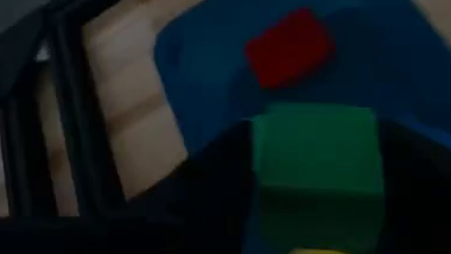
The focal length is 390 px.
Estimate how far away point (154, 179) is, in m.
0.26
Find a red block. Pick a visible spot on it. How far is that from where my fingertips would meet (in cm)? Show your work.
Where the fingertips would meet: pixel (317, 139), depth ≈ 11.0 cm
Red block: pixel (293, 46), depth ≈ 22.5 cm
Forward = object depth - fingertip depth = 22.5 - 11.0 = 11.5 cm
Right of the fingertips ≈ -0.3 cm
Down from the fingertips ≈ -3.4 cm
Distance = sqrt(forward^2 + right^2 + down^2) = sqrt(11.5^2 + (-0.3)^2 + (-3.4)^2) = 12.0 cm
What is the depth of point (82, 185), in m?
0.25
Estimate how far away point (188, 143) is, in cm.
19.7
